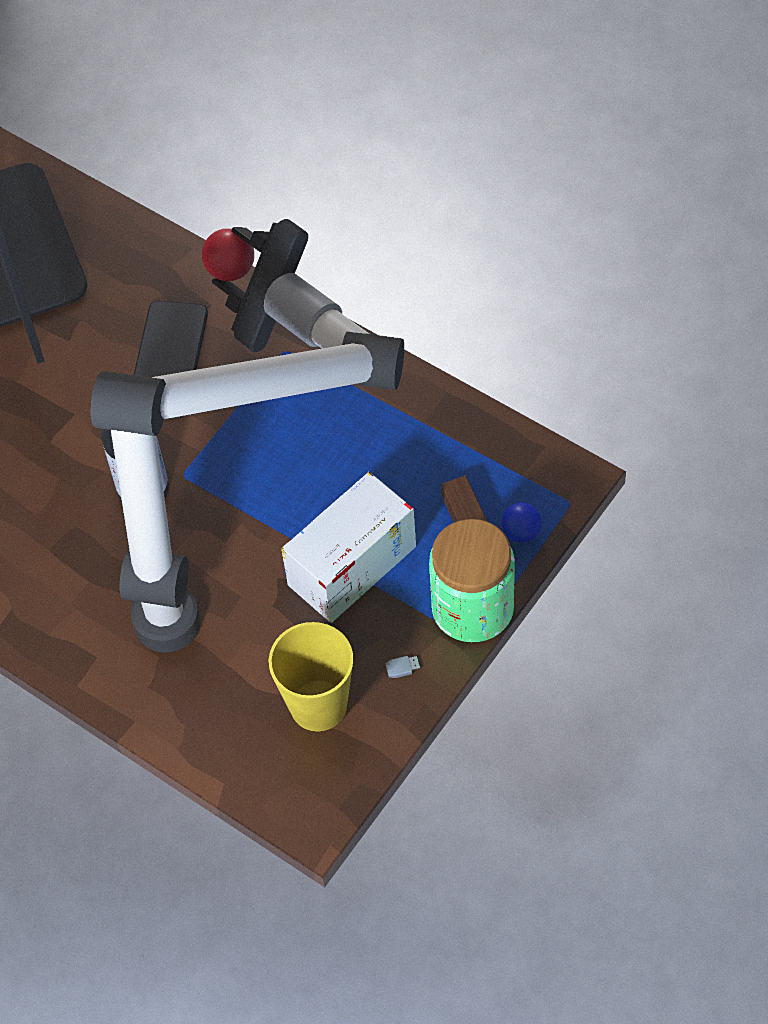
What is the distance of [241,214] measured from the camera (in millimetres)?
3359

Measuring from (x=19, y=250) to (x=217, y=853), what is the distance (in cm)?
84.0

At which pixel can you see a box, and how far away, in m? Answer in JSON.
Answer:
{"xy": [349, 546], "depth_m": 2.217}

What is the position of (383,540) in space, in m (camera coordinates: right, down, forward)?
(-0.001, 0.030, 2.231)

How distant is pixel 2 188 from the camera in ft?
8.44

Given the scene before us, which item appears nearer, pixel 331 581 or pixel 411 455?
pixel 331 581

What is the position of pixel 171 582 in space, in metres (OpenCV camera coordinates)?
(-0.214, 0.071, 2.156)

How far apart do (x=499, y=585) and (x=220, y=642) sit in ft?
1.02

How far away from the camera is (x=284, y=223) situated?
7.343ft

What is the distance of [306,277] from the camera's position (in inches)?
129.57

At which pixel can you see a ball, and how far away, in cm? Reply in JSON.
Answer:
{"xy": [521, 522], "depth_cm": 227.0}

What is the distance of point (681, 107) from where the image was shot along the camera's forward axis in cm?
342.7

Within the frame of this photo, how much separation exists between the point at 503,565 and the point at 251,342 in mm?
371

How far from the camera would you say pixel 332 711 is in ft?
7.09

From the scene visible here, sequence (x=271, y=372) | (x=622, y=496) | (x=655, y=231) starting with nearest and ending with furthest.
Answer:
1. (x=271, y=372)
2. (x=622, y=496)
3. (x=655, y=231)

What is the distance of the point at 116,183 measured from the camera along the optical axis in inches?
133.95

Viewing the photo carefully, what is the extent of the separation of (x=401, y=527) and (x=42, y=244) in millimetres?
606

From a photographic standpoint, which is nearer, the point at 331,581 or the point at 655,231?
the point at 331,581

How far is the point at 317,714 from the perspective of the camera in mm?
2153
